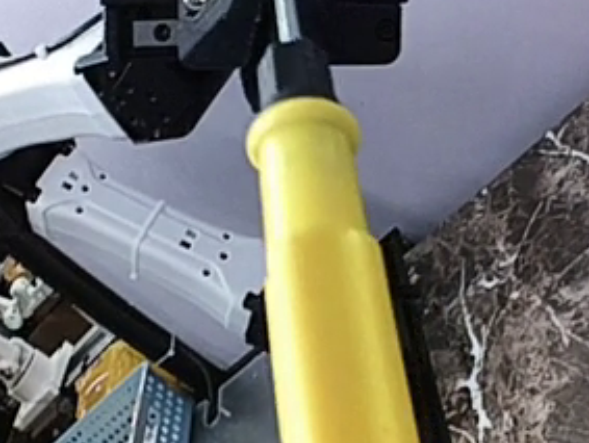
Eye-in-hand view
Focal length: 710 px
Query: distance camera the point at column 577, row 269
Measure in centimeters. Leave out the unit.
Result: 50.2
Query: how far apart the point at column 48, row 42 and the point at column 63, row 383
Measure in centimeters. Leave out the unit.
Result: 81.1
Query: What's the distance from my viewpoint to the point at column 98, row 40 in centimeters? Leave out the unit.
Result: 37.8
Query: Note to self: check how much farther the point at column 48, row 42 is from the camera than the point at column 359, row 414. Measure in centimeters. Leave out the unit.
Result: 57.2
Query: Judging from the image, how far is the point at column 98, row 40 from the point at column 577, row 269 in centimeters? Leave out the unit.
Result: 36.9
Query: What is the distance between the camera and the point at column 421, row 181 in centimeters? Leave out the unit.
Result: 72.8
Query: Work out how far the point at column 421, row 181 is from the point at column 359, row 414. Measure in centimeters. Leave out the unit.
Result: 65.8
